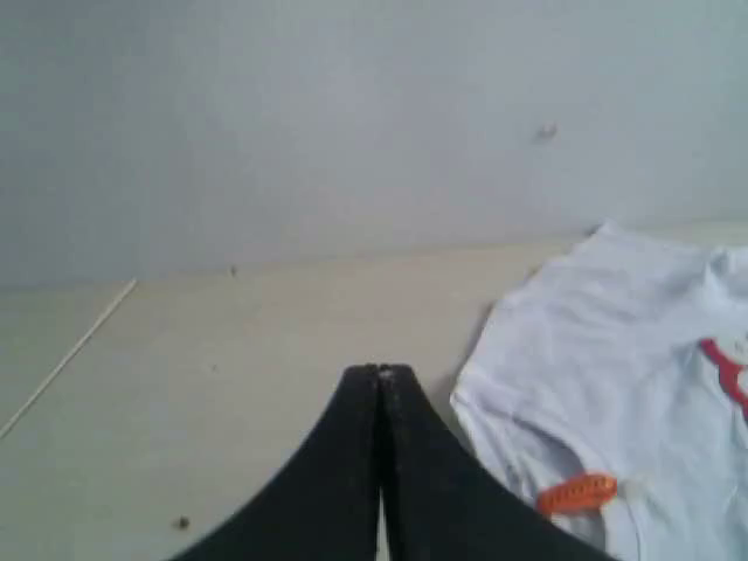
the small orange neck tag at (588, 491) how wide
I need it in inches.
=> 0.8
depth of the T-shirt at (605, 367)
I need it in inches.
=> 17.9
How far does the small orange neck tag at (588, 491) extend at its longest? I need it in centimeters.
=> 4.8
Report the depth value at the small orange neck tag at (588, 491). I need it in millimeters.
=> 342
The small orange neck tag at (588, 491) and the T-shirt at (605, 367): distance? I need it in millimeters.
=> 136
